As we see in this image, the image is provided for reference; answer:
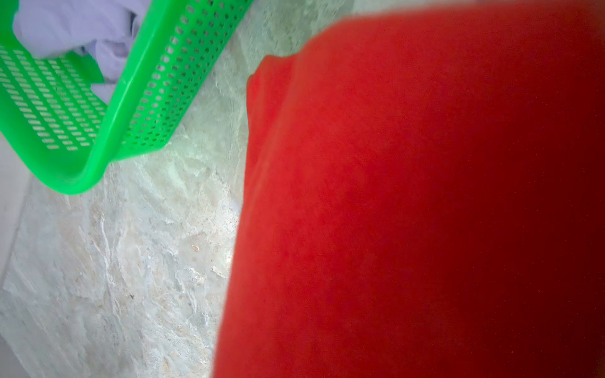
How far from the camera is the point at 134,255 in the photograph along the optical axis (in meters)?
0.33

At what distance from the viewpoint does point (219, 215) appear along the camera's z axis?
0.26m

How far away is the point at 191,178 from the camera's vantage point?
0.26 m

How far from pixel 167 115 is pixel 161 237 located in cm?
16.9

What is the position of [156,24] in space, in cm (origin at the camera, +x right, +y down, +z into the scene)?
(-7.9, -9.6, 12.3)

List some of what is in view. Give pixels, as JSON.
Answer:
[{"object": "perforated basket wall", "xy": [147, 98]}]

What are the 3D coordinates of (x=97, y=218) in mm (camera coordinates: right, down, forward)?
(-313, 26, 339)

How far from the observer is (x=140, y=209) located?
0.30m

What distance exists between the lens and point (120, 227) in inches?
12.75

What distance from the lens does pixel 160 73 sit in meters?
0.16

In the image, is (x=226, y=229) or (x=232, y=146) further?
(x=226, y=229)

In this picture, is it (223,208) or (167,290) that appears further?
(167,290)

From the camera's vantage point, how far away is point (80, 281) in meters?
0.40

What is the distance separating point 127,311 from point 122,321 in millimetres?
33

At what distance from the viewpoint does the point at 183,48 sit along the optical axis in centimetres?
16.1

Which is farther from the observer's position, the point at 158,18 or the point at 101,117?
the point at 101,117

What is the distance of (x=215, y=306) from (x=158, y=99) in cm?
24.3

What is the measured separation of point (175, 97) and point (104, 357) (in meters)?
0.53
